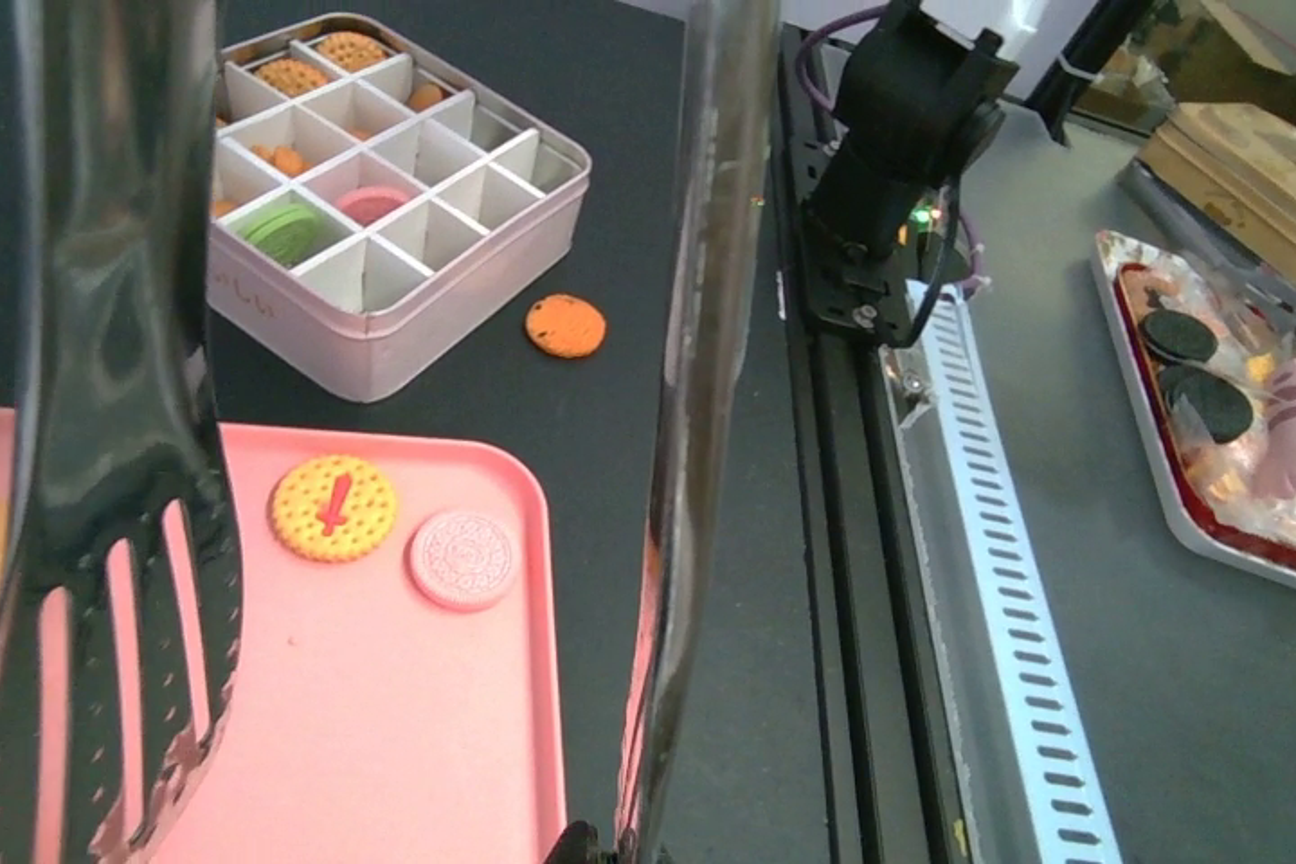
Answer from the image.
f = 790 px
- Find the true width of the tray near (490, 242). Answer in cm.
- Around 15.5 centimetres across.
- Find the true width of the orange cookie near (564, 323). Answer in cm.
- Around 4.2 centimetres across.
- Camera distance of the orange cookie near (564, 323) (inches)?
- I'd say 16.3 inches.
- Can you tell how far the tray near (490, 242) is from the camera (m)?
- Somewhere near 0.365 metres.
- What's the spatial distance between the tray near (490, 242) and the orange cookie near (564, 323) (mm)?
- Roughly 66 millimetres in a straight line.
